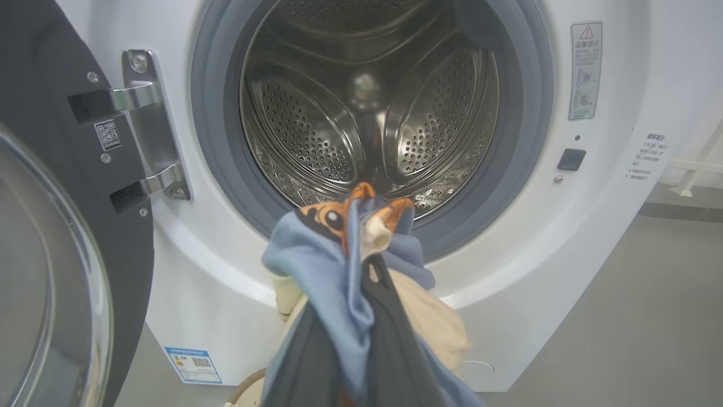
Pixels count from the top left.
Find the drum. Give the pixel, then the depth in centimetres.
366,107, 53.8 centimetres
